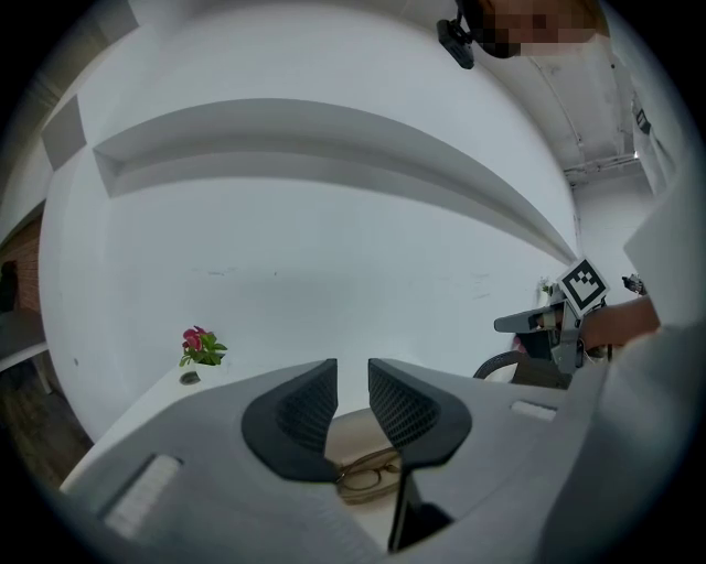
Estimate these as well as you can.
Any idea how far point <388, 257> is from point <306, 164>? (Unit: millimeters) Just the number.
403
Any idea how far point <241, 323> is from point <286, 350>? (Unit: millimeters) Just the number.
157
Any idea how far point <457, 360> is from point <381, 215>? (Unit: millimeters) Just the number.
759
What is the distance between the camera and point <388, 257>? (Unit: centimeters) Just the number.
54.5
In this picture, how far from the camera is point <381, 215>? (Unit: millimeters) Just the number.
531
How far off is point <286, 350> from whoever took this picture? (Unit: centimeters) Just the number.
46.3
